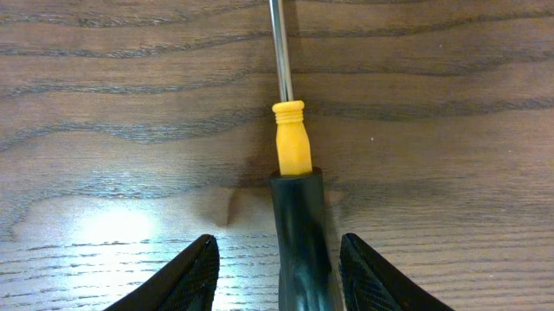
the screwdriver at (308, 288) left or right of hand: Right
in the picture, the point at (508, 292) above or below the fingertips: Below
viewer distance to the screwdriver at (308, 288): 93 millimetres
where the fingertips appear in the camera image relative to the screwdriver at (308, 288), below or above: Above
